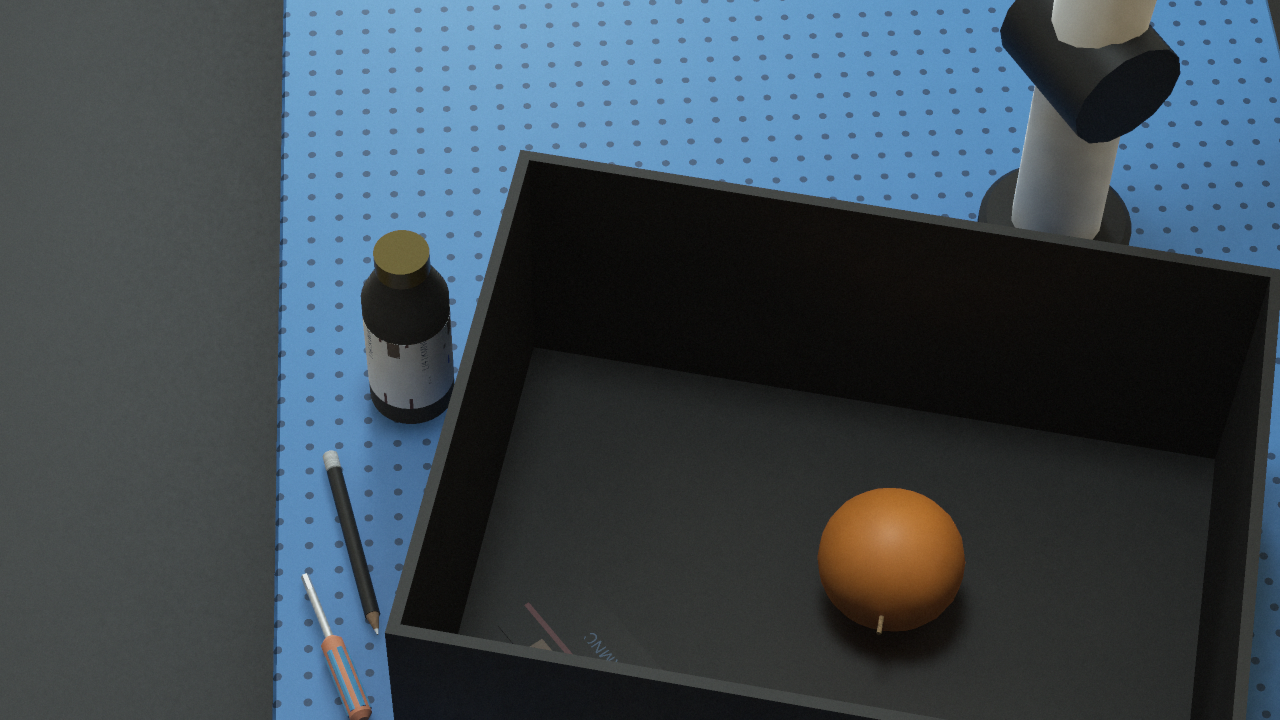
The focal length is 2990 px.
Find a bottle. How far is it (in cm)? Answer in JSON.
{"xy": [407, 331], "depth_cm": 160.5}
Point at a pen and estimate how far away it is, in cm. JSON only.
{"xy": [352, 539], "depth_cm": 162.1}
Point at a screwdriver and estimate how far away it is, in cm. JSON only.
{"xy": [340, 663], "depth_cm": 157.1}
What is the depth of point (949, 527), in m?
1.561
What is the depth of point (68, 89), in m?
2.680
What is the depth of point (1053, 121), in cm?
162.5
